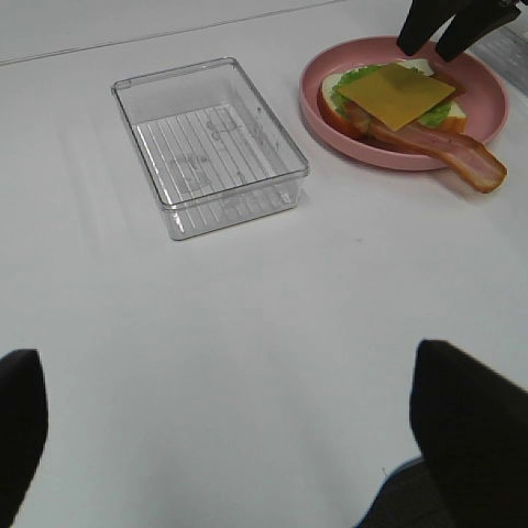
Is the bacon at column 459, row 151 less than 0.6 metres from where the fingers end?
yes

